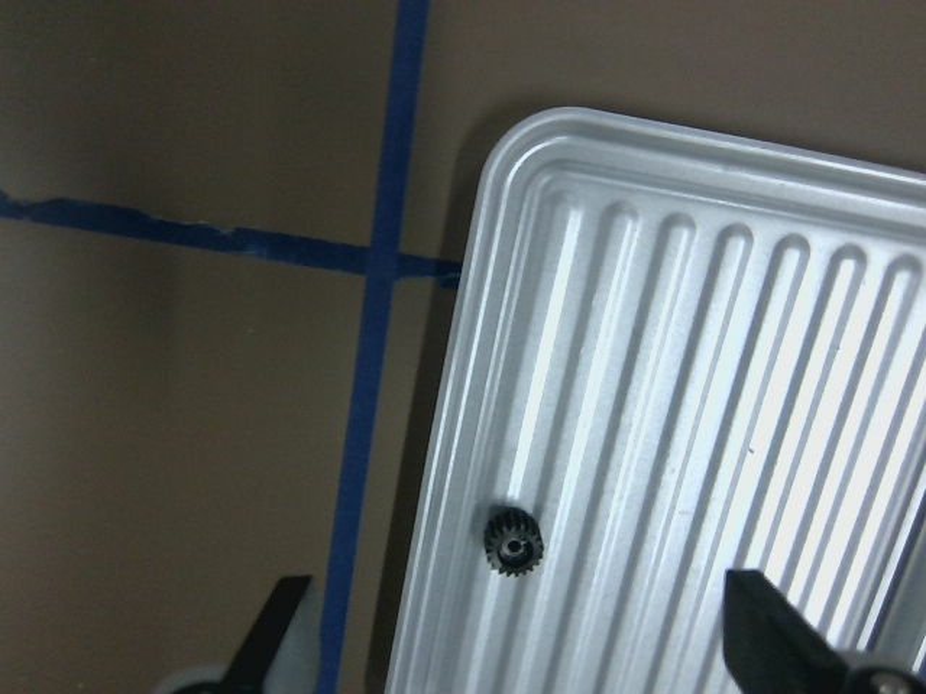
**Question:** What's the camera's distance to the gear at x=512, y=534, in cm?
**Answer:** 24.0 cm.

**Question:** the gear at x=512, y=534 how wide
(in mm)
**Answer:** 20 mm.

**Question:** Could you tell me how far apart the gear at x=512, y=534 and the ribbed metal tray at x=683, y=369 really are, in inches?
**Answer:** 3.3 in.

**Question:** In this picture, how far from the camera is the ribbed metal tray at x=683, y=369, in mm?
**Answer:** 239 mm.

